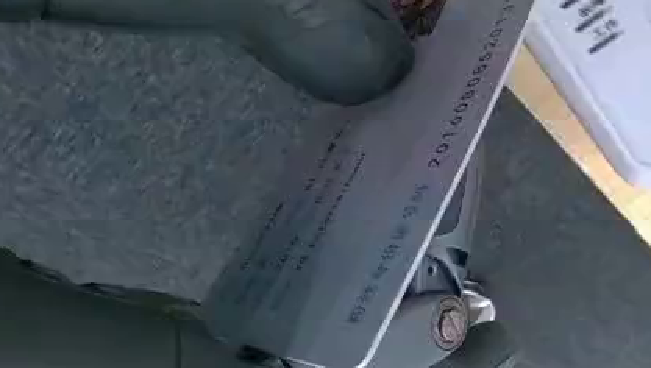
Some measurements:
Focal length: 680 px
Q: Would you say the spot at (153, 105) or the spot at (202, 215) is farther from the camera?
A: spot at (202, 215)
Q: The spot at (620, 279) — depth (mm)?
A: 1704
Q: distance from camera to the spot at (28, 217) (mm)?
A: 1199
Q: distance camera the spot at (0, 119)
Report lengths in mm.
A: 1044
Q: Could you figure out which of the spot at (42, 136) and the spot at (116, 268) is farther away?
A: spot at (116, 268)
